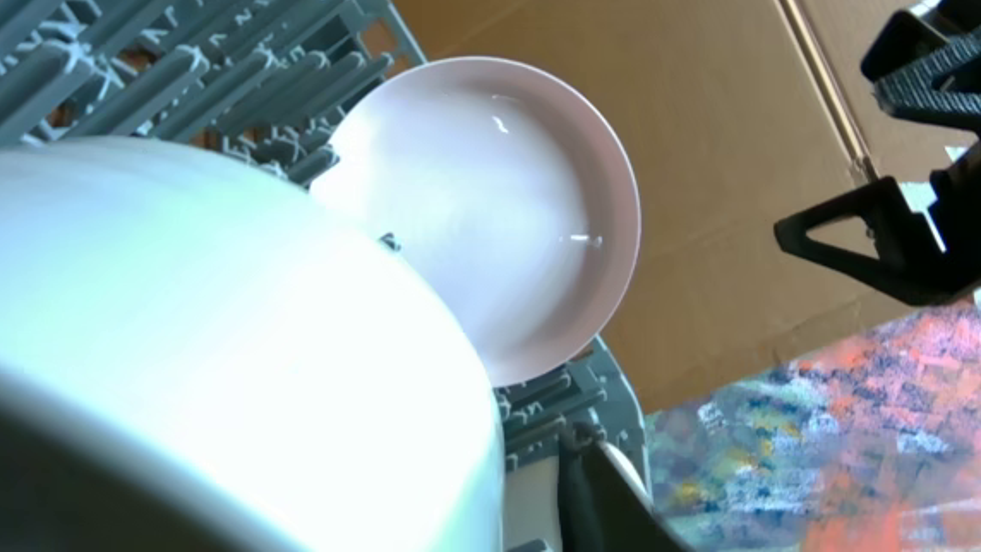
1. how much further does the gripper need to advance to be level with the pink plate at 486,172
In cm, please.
24.3 centimeters.
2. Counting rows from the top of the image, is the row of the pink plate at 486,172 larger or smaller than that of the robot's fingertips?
Smaller.
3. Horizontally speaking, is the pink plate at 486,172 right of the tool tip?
No.
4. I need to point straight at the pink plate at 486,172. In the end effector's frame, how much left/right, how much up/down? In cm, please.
Left 2.0 centimeters, down 3.4 centimeters.
